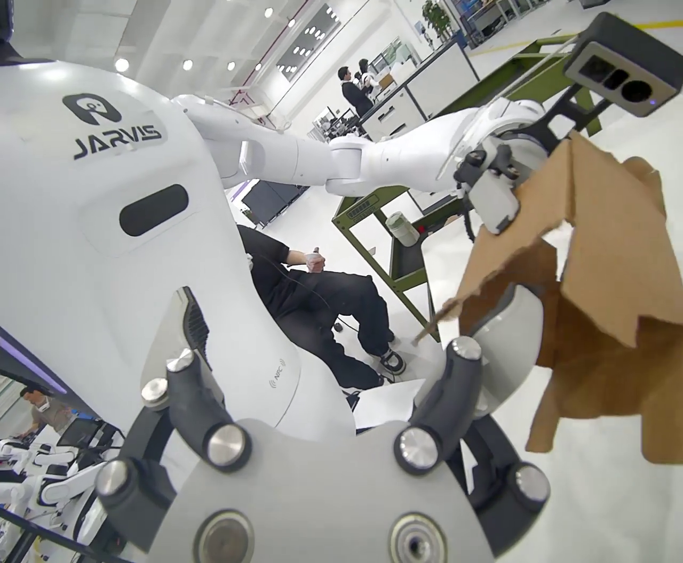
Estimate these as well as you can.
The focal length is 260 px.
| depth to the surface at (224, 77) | 533.6 cm |
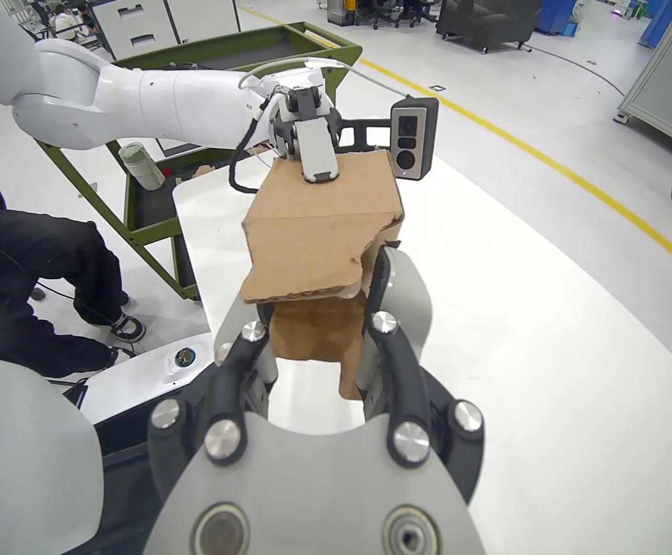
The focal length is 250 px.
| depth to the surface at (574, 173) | 159.4 cm |
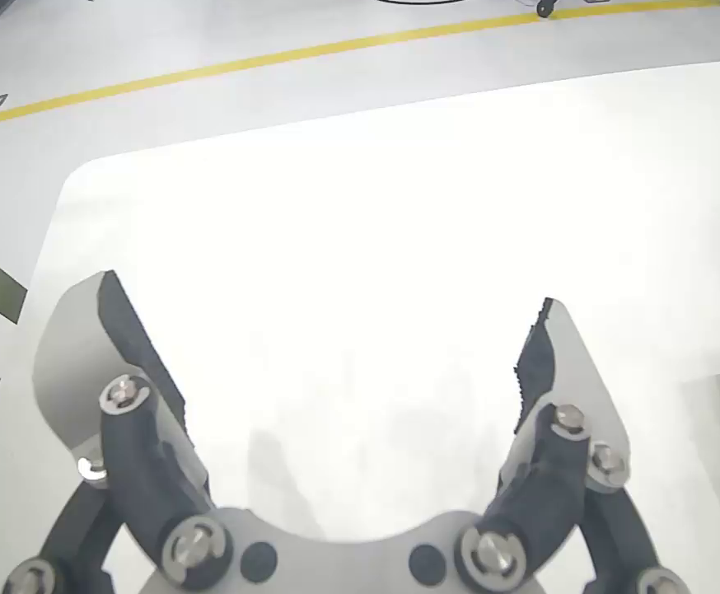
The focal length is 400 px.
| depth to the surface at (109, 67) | 192.1 cm |
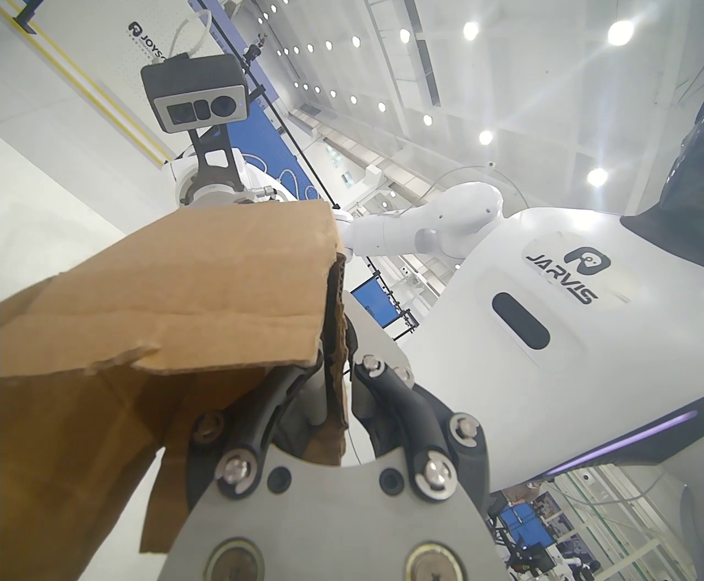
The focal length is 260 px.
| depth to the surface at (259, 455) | 6.1 cm |
